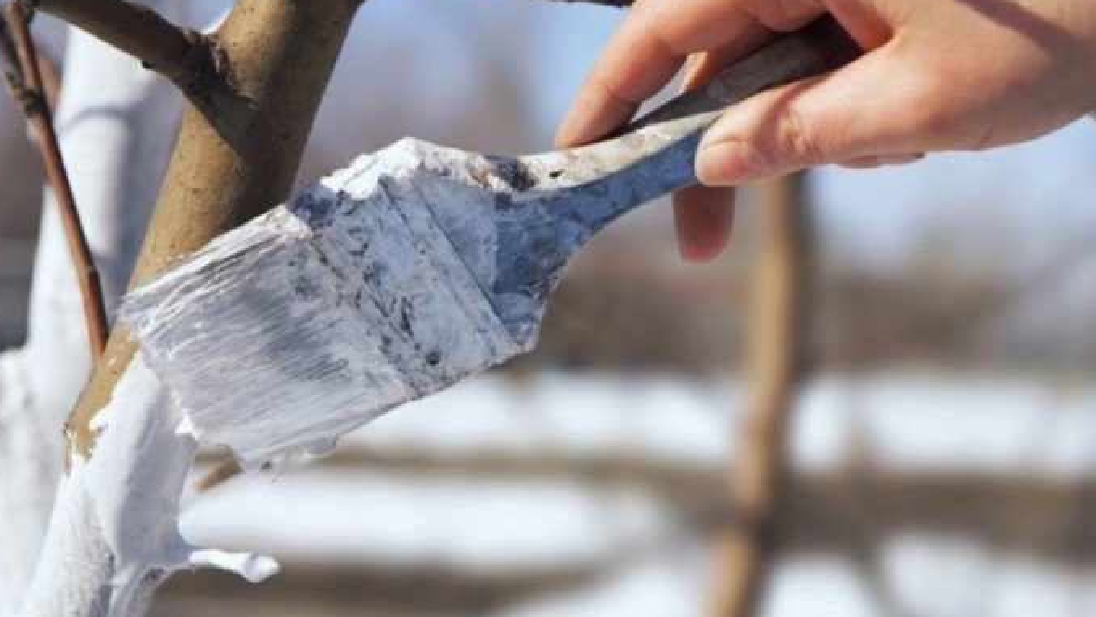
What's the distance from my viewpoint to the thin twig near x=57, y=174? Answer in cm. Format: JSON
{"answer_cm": 70}

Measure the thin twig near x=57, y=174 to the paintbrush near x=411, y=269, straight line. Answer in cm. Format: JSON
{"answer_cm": 16}

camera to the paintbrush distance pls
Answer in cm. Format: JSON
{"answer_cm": 58}

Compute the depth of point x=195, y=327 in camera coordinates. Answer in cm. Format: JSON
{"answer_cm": 59}

